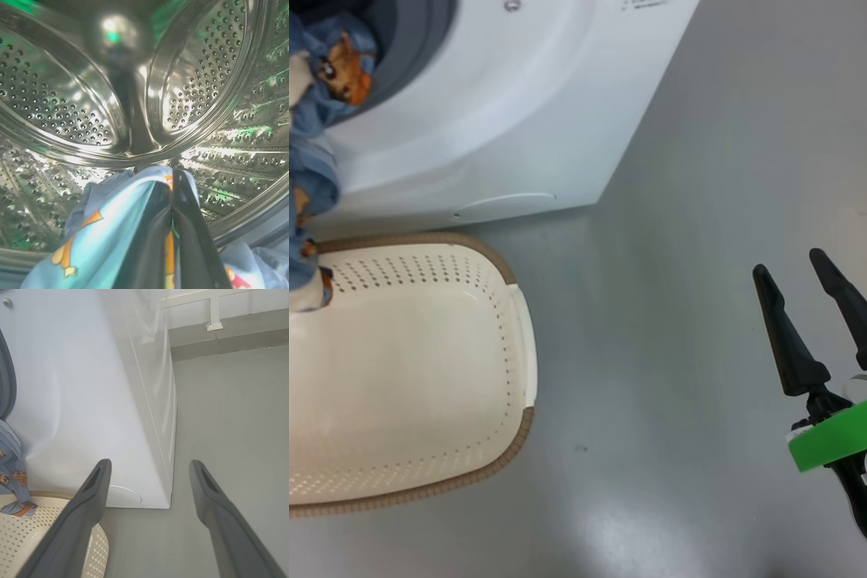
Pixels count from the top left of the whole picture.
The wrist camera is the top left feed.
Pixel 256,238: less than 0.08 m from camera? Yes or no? no
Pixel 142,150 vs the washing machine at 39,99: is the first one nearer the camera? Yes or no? no
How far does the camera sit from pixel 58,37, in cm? 32.4
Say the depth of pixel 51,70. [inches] 14.2
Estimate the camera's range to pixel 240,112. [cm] 38.5
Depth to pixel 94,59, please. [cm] 34.3
